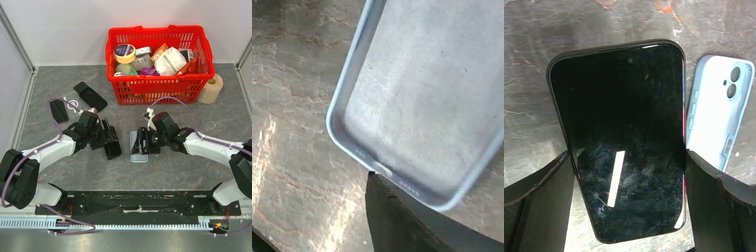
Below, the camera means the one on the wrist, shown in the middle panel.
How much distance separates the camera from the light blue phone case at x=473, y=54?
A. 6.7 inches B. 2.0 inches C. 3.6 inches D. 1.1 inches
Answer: A
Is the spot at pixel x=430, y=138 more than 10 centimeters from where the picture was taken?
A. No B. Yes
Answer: B
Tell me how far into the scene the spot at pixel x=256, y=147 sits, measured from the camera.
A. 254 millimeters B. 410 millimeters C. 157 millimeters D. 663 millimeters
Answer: A
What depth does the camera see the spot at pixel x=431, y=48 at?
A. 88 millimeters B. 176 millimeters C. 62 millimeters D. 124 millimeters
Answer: B
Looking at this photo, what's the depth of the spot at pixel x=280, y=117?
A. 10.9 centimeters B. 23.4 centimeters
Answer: B
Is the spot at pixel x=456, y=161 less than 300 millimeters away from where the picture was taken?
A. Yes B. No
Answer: A
